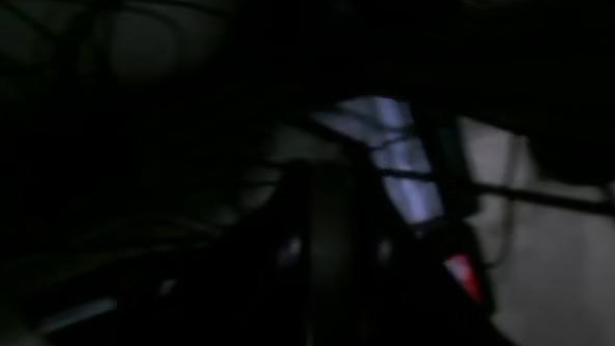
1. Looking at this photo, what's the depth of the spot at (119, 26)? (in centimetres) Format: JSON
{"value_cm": 57.2}
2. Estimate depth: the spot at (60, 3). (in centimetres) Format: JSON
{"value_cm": 55.8}
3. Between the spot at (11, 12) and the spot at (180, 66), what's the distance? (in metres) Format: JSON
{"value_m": 0.158}
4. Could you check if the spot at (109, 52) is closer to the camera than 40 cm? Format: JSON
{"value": false}
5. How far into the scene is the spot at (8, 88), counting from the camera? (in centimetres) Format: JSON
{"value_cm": 55.6}
